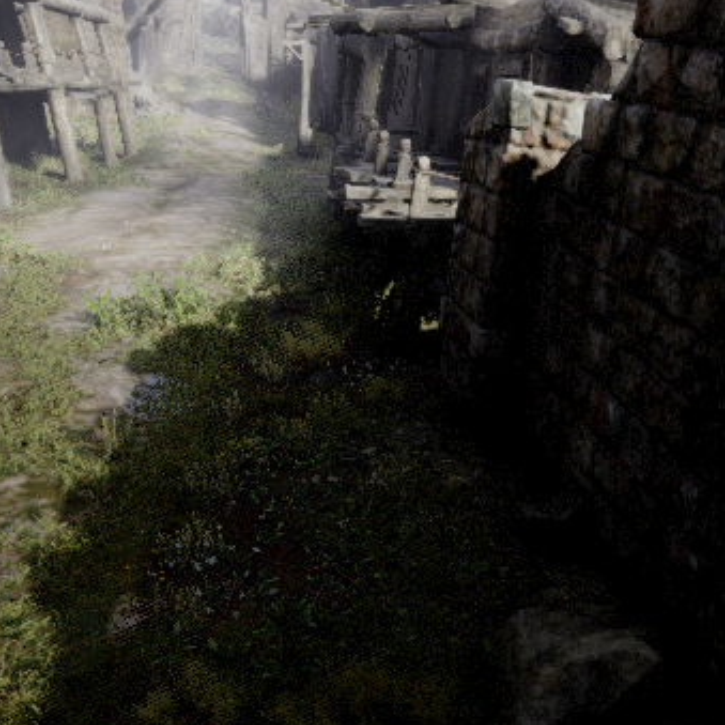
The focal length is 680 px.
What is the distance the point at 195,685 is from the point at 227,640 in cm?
40

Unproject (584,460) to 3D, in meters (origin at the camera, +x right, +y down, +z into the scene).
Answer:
(1.90, 0.84, 5.53)

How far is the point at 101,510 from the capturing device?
5832mm

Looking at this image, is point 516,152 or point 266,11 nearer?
point 516,152

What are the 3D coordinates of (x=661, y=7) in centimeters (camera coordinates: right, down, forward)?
(199, -235, 435)

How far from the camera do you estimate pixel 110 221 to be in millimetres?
16462

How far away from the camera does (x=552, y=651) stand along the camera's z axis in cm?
426

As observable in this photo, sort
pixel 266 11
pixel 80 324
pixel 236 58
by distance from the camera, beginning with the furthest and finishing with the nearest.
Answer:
pixel 236 58, pixel 266 11, pixel 80 324

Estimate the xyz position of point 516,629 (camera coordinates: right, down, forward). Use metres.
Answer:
(1.07, 1.84, 4.51)

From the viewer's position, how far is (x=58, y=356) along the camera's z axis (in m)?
8.69

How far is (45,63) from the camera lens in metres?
21.3

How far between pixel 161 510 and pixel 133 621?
142 centimetres

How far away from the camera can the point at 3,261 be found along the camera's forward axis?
461 inches

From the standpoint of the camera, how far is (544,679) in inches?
155

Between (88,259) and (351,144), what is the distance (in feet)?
19.6

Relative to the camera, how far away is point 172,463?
6.56 metres

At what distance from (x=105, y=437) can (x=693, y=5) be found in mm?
6040

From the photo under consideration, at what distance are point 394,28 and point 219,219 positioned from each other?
5968 millimetres

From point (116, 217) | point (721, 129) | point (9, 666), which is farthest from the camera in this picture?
point (116, 217)

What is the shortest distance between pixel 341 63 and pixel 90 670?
701 inches

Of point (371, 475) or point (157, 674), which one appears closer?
point (157, 674)

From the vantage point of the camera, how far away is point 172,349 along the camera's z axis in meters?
9.19

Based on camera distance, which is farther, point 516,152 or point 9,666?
point 516,152
